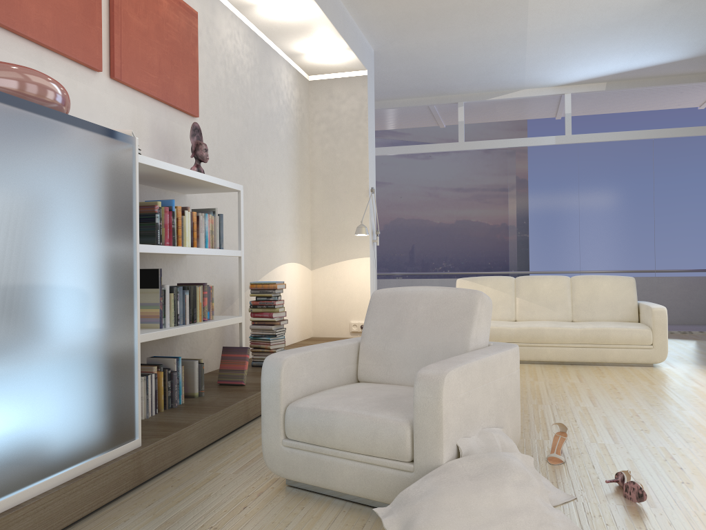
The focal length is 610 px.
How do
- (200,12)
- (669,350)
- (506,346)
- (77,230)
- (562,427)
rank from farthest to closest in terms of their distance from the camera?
(669,350)
(200,12)
(562,427)
(506,346)
(77,230)

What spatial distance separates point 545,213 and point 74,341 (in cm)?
777

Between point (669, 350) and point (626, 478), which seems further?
point (669, 350)

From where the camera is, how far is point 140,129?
3.94 m

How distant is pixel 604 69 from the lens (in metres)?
8.17

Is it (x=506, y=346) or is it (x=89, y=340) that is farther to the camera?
(x=506, y=346)

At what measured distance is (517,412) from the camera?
113 inches

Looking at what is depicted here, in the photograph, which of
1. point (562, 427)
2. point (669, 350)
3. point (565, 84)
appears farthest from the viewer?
point (565, 84)

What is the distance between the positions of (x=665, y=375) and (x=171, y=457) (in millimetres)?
4294

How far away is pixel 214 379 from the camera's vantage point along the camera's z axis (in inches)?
175

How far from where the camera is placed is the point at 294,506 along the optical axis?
2.46m

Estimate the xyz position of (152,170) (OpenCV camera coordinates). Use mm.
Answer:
(-1111, -526, 3393)

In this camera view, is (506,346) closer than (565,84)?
Yes

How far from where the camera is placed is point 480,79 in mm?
8526

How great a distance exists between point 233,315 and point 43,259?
3.02 metres

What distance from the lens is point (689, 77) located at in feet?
27.8

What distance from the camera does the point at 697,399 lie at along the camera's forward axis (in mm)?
4332

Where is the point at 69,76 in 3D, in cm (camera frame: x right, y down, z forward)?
(-154, -103, 333)

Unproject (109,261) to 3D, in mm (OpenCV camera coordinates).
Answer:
(-1022, -16, 2572)

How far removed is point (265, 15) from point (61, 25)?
2.58 meters

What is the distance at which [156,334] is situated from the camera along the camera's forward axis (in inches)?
129

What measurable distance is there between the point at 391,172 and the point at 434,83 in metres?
5.72

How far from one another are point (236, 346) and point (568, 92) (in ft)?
20.9
